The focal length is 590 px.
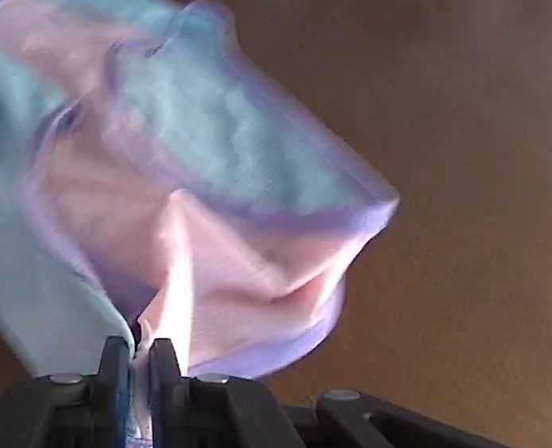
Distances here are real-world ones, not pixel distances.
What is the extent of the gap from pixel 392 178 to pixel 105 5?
0.753ft

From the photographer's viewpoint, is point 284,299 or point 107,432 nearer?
point 107,432

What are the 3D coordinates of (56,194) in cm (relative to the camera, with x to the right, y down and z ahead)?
(-9.9, -1.4, 25.7)

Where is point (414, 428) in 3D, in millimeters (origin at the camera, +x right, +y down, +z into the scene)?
(22, 30, 83)

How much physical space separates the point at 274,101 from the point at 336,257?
0.116 m

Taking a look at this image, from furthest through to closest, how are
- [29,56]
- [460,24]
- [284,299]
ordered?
1. [460,24]
2. [29,56]
3. [284,299]

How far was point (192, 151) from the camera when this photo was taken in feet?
0.954

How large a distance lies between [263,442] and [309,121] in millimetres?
255

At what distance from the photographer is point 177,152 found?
28.9 cm

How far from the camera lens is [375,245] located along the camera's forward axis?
0.267m

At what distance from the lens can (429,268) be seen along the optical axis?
26.1 centimetres

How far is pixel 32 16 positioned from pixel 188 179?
20.3cm

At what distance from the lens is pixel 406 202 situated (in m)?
0.284

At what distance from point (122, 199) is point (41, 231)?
0.039 meters

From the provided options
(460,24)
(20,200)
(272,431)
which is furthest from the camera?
(460,24)

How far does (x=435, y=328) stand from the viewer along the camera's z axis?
24.2 centimetres

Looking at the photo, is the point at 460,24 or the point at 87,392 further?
the point at 460,24

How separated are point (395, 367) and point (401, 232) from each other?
2.70 inches

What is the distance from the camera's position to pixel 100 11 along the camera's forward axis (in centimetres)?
37.1

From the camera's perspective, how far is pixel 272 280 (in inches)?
8.87

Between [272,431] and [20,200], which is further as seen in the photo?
[20,200]

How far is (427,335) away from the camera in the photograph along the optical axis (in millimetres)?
239

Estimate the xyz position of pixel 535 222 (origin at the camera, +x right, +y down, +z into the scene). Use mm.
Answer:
(133, 0, 281)
